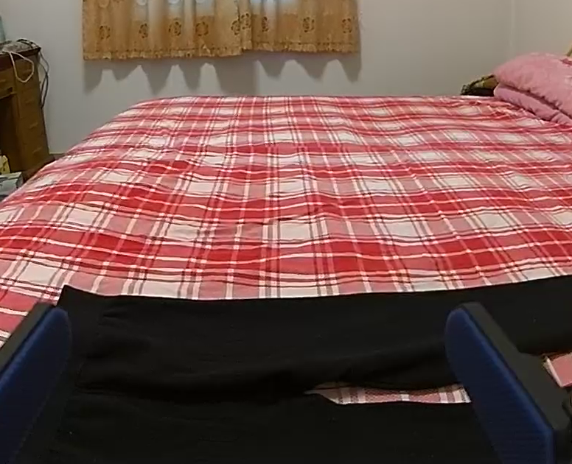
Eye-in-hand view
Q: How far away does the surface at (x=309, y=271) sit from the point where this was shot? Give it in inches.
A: Estimated at 21.3 inches.
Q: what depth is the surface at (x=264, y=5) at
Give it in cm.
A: Maybe 203.0 centimeters.
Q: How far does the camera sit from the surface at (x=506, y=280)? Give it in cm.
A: The surface at (x=506, y=280) sits about 51.2 centimeters away.
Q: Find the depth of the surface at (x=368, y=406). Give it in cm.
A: I'd estimate 34.2 centimeters.
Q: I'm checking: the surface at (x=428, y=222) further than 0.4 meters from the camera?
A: Yes
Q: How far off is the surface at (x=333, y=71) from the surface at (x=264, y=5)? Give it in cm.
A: It's about 49.4 centimeters.
